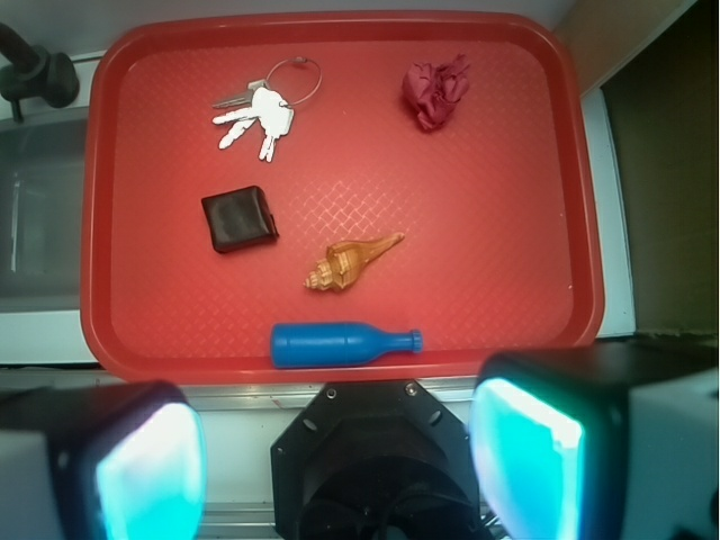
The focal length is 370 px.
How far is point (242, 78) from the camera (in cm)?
30.7
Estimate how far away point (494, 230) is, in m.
0.30
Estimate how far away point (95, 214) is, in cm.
28.0
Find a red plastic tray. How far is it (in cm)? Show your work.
Location: (493, 269)
Opposite edges: (85, 205), (591, 188)
Size in pixels = √((591 - 85)² + (205 - 188)²) = 506 px
Real size ≈ 40.5 cm
Distance from the camera = focal length × real size / size in pixels = 370 × 40.5 / 506 = 29.6 cm
